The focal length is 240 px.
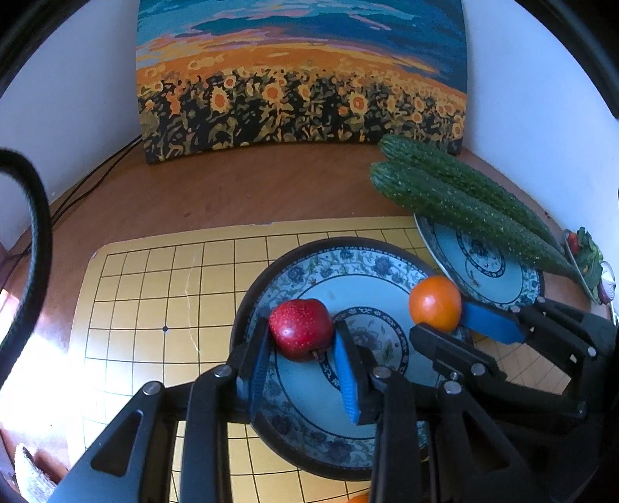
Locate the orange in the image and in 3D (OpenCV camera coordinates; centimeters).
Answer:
(435, 303), at (6.8, 2.7, 11.4)

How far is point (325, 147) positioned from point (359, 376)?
27.0 cm

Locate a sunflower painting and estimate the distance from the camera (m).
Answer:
(302, 84), 0.238 m

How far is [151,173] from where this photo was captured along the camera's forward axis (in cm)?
22.8

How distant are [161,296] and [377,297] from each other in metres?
0.145

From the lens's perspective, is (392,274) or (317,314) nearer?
(317,314)

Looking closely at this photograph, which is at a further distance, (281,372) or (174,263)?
(174,263)

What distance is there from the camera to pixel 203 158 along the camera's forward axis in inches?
9.78

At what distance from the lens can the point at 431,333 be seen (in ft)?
0.349

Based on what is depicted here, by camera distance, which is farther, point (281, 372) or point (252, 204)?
point (252, 204)

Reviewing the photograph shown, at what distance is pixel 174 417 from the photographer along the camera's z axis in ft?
0.193

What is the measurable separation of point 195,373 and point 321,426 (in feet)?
0.247

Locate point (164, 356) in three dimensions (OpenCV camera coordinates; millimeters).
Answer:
(-87, 62, 114)

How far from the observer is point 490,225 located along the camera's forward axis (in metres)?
0.154

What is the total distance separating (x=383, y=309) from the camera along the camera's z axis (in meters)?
0.145

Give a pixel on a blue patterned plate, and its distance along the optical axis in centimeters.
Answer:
(348, 258), 16.2 centimeters

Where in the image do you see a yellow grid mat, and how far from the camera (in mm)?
(153,295), 137 mm

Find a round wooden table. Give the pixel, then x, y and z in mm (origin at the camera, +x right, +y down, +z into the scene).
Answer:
(231,193), at (-72, -55, 212)

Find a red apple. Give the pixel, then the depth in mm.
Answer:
(302,329), 101 mm

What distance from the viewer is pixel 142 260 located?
15.3cm

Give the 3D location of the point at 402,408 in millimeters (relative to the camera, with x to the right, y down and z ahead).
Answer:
(29, 47, 57)

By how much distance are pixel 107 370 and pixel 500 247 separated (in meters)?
0.317

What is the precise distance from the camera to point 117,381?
0.316 feet
